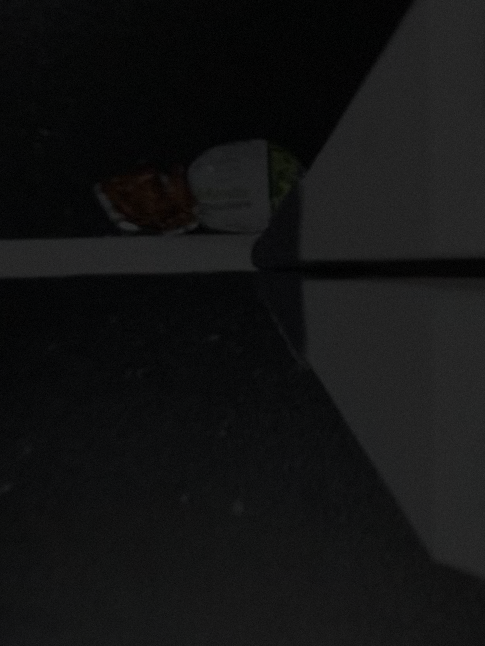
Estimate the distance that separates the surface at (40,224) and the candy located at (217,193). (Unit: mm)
44
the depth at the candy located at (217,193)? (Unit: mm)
224
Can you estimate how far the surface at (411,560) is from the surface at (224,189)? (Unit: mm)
94
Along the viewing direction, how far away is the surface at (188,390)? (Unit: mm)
232
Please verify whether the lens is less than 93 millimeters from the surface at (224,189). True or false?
False.
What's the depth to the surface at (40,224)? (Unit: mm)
235
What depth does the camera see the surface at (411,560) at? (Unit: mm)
227
